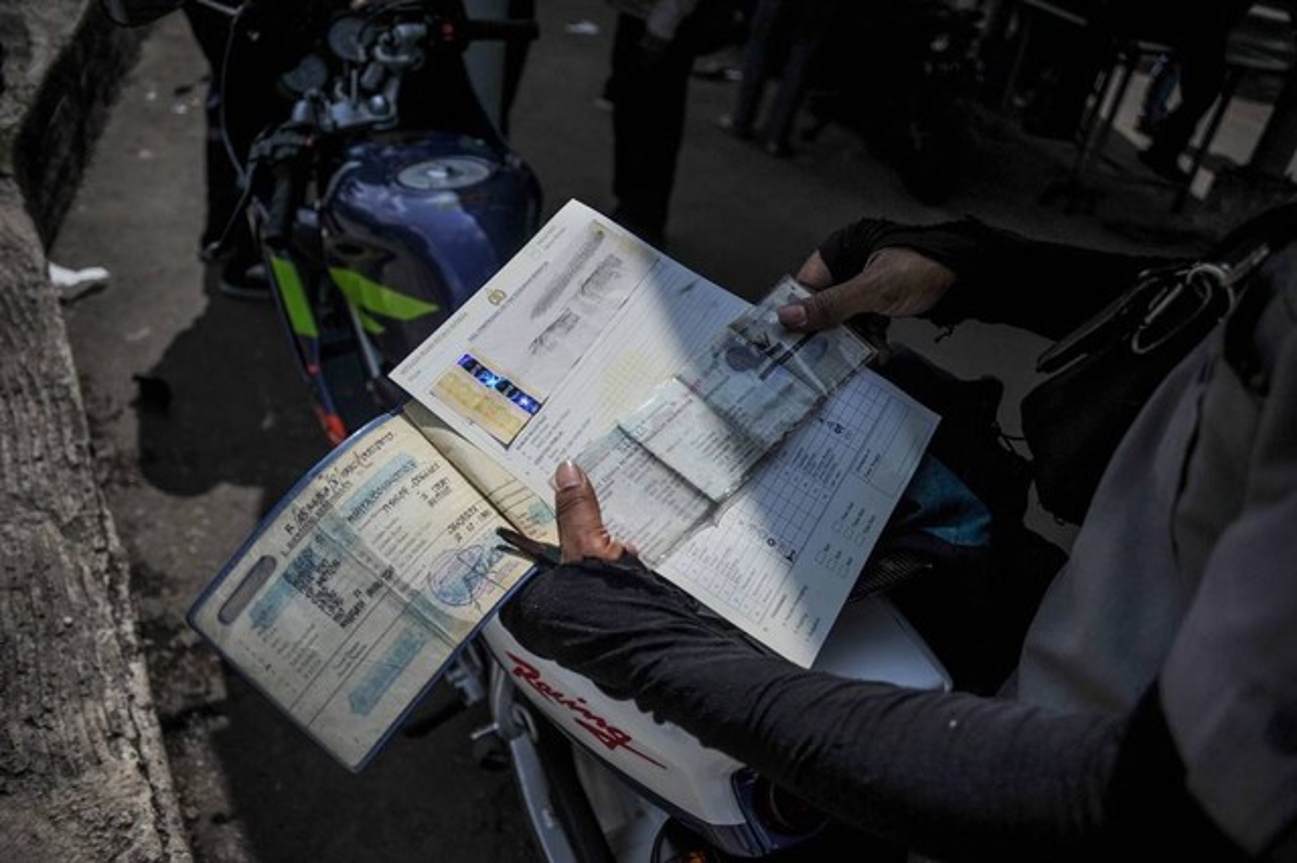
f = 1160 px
The motorcycle fuel tank near (422, 229) less wide than 10 centimeters? (yes/no) Answer: no
So how far away from us is the motorcycle fuel tank near (422, 229) in this picture, in centimeters? Answer: 131 centimeters
